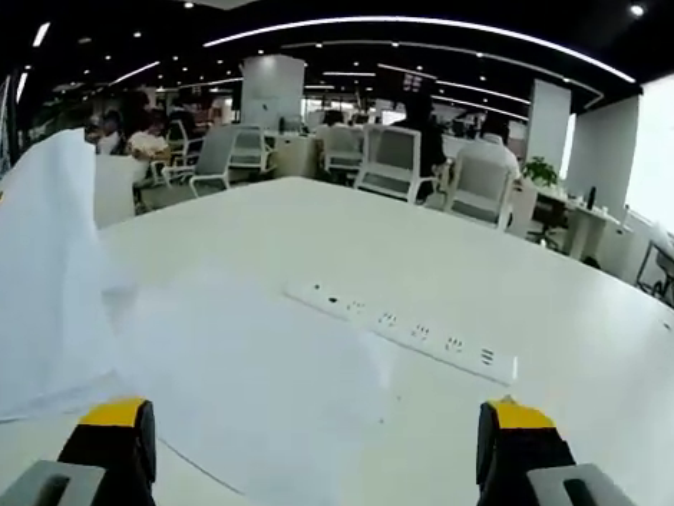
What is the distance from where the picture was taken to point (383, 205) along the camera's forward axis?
0.825 metres

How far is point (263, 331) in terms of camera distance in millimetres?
306

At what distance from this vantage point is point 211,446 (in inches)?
6.83

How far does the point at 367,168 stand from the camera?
223.6 cm

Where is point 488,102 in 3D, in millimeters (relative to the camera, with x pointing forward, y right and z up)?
(4865, 2999, 2977)

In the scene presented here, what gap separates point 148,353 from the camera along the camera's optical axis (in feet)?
0.804

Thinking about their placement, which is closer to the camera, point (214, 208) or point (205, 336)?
point (205, 336)

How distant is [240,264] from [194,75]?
579.0 cm

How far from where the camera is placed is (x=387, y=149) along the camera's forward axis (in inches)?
80.81

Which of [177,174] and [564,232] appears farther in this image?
[564,232]

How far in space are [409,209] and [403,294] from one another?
1.504ft

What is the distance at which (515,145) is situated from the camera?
15.383 ft

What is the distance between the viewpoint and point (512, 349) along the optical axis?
31.3 cm

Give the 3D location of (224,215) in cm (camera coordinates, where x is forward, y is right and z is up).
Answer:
(62.4, -24.4, 8.4)

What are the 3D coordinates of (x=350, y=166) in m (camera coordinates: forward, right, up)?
(3.444, 0.167, 1.009)

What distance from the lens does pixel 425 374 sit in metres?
0.272

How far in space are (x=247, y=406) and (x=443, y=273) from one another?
37.9cm

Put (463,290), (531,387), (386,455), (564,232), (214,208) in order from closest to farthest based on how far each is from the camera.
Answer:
(386,455) < (531,387) < (463,290) < (214,208) < (564,232)

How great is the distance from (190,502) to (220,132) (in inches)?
98.72

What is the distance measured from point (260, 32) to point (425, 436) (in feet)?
17.955

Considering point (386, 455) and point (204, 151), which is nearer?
point (386, 455)

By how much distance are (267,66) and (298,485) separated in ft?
19.634

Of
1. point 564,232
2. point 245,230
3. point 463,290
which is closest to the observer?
point 463,290
